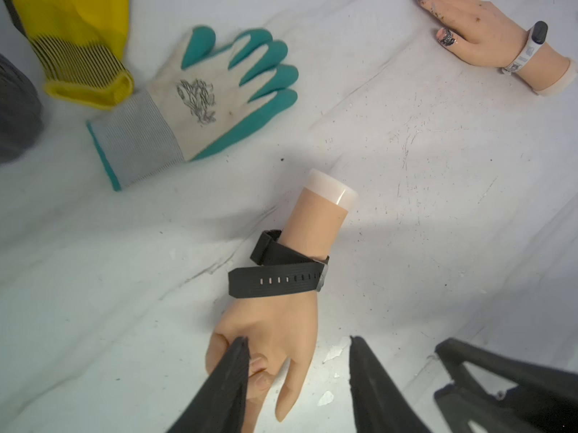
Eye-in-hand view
- If the image is revealed gradually from the bottom up, which of the watch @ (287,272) or the yellow glove @ (75,32) appears last?
= the yellow glove
- If the yellow glove @ (75,32) and the teal glove @ (215,95) swapped places, which way would the yellow glove @ (75,32) have to move across the image, left or right?
= right
- Which way should I push the watch to get it farther from the yellow glove @ (75,32): left or right, from the camera's view?
= right
- If pixels are streamed from the bottom row upward, does the teal glove @ (215,95) arrive after the watch?
= yes
